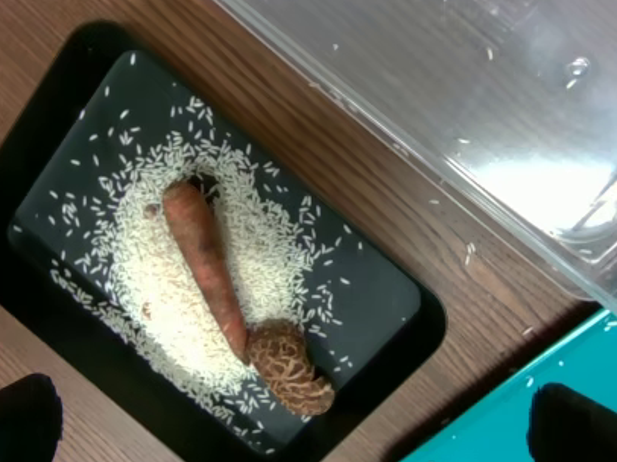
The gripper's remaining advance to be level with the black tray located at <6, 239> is 9 inches.
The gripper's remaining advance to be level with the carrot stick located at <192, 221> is 8 inches.
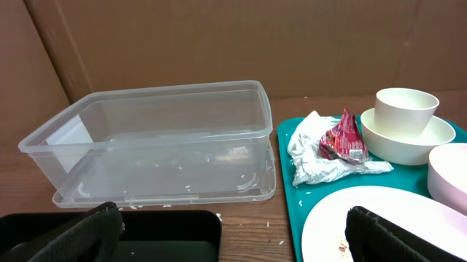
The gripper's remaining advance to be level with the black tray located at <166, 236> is 5 inches.
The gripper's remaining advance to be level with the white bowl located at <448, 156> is 7 inches.
